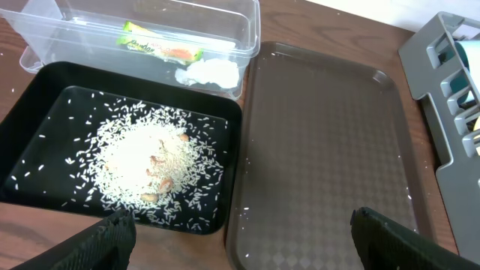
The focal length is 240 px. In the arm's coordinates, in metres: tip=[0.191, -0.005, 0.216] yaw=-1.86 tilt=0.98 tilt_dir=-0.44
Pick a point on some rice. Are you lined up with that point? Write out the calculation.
Rice: at (146, 160)
Where the gripper would land if lowered straight down: (198, 254)
Gap right in the image ≈ -0.078 m
Gap up in the image ≈ 0.109 m
Image right, in the arm's axes = (cos(yaw), sin(yaw)) = (cos(-1.86), sin(-1.86)) = (-0.285, -0.958)
Image up, in the arm's axes = (-sin(yaw), cos(yaw)) = (0.958, -0.285)
Move = gap right × image right + gap up × image up = -0.078 × (-0.285, -0.958) + 0.109 × (0.958, -0.285) = (0.127, 0.044) m
New position = tip + move = (0.191, -0.005) + (0.127, 0.044) = (0.318, 0.039) m
Length of the move = √(0.127² + 0.044²) = 0.134 m
Lined up (within 0.02 m)? 0.134 ≥ 0.02, so no
